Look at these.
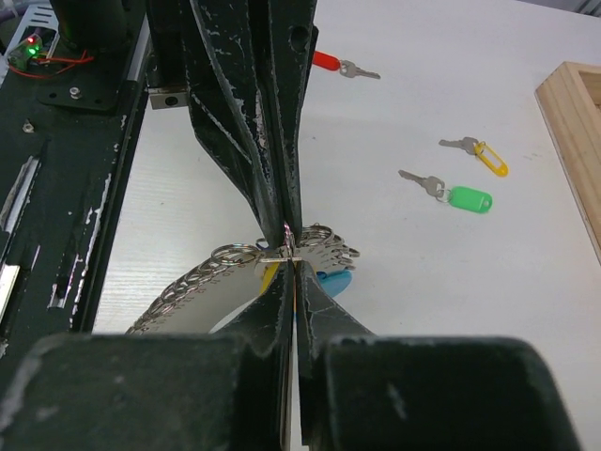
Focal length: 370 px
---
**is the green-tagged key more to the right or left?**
Right.

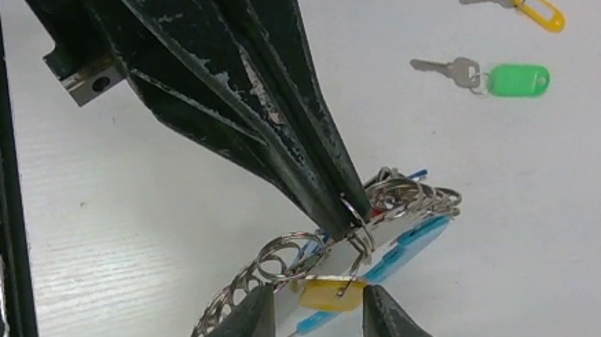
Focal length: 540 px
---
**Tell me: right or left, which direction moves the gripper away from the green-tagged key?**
Left.

